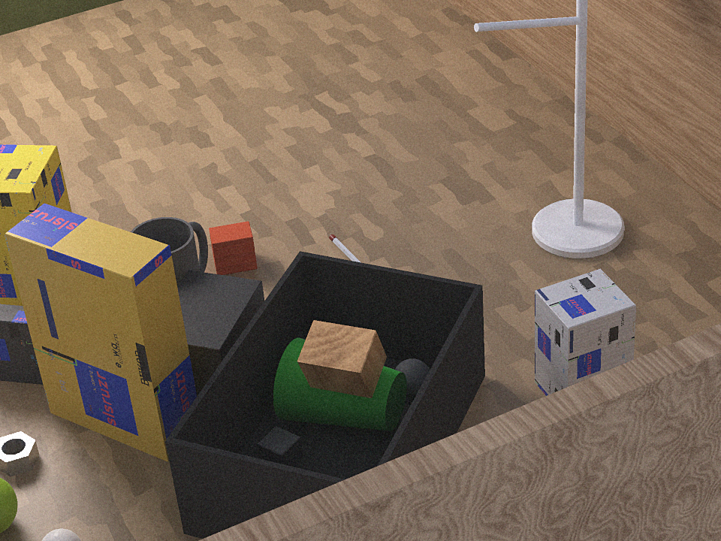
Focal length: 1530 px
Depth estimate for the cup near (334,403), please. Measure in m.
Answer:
1.50
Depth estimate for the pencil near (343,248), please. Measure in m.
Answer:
1.79
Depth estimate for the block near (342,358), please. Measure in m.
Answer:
1.45
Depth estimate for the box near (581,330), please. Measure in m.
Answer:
1.47
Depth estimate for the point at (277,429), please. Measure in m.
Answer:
1.51
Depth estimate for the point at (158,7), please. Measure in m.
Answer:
2.33
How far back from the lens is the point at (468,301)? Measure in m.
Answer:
1.51
